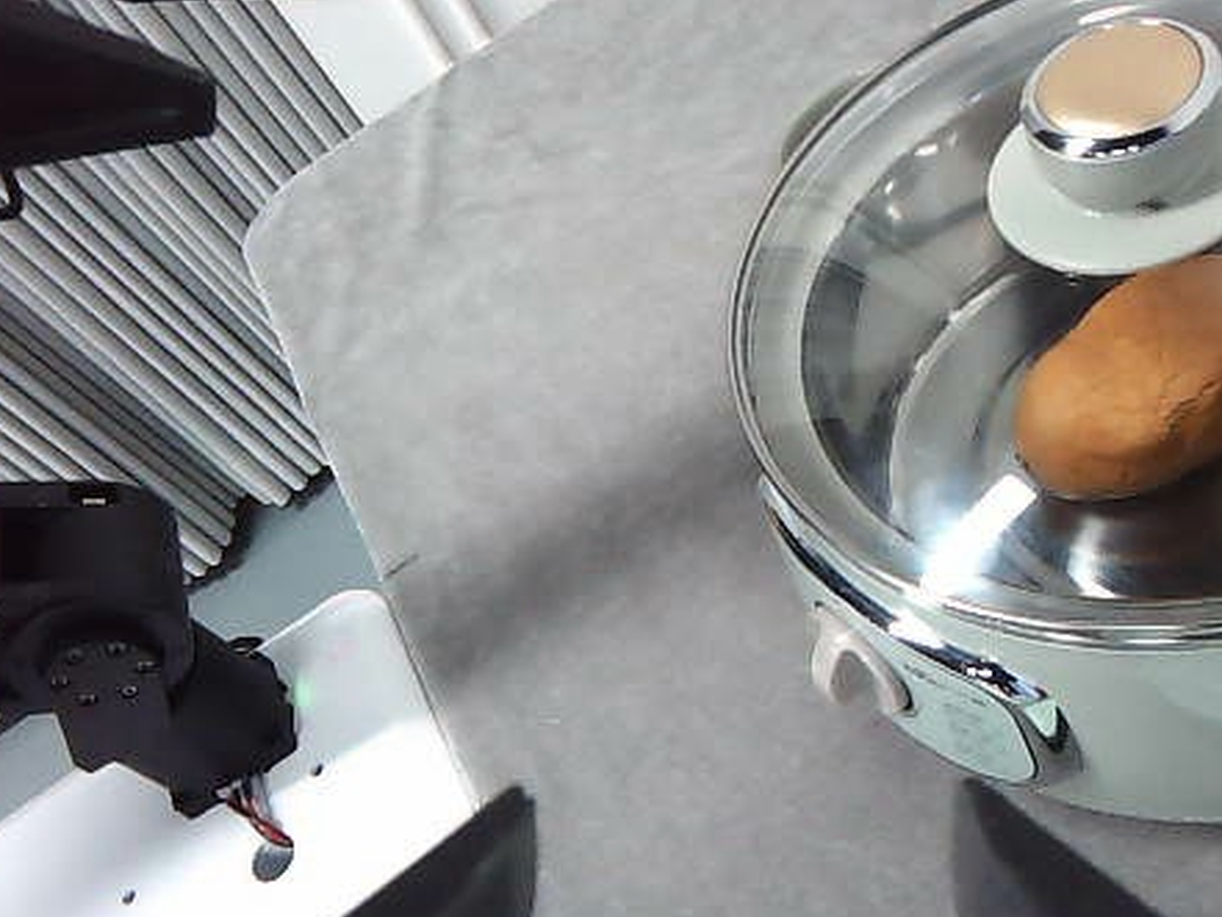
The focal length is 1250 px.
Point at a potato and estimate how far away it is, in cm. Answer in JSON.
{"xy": [1192, 350], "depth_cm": 36.0}
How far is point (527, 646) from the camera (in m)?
0.52
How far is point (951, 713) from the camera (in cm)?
34.4
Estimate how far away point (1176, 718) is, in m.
0.31
